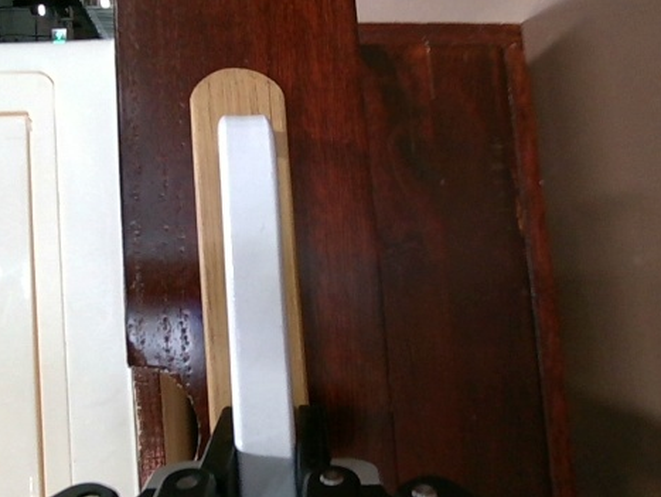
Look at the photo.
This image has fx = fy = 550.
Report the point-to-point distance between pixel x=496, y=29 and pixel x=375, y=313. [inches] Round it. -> 7 in.
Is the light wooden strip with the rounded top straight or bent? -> Straight
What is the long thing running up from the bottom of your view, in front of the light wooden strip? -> A pale, straight bar
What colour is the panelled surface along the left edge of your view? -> It is white or cream.
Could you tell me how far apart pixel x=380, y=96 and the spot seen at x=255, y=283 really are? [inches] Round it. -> 6 in.
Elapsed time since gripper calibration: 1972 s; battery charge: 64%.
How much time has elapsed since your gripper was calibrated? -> 1972 seconds have elapsed since the gripper was calibrated.
